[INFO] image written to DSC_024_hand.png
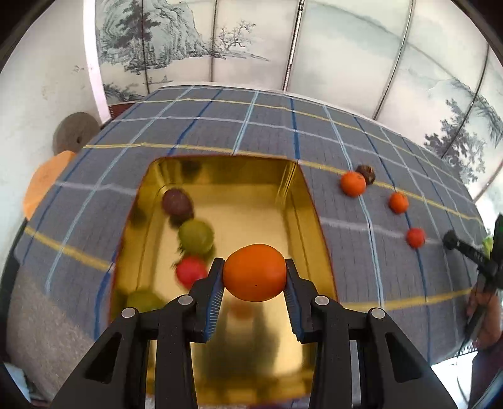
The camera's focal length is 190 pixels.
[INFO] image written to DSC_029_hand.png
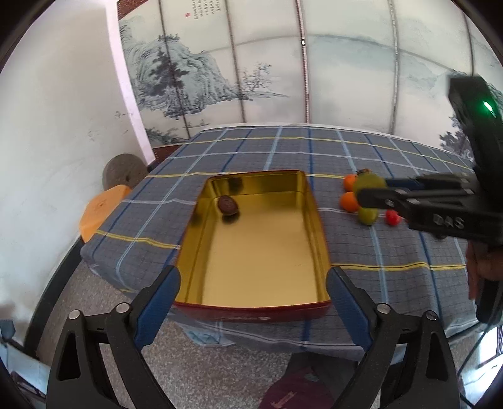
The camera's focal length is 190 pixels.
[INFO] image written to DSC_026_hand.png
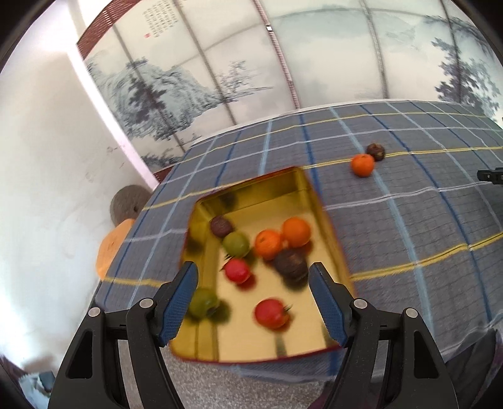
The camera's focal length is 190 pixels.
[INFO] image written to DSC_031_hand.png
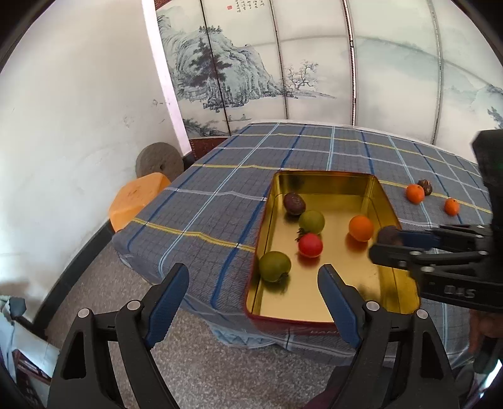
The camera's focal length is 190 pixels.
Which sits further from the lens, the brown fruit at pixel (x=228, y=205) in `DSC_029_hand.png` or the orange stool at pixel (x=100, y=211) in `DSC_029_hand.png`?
The orange stool.
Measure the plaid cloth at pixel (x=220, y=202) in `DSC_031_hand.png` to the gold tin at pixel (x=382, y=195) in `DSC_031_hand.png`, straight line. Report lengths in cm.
27.8 cm.
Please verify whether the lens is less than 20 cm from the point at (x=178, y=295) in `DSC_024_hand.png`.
Yes.
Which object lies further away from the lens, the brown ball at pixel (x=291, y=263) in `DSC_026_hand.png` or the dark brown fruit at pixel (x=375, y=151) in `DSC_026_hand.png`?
The dark brown fruit.
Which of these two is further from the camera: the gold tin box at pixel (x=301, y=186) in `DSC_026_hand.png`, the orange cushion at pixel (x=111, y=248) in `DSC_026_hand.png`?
The orange cushion.
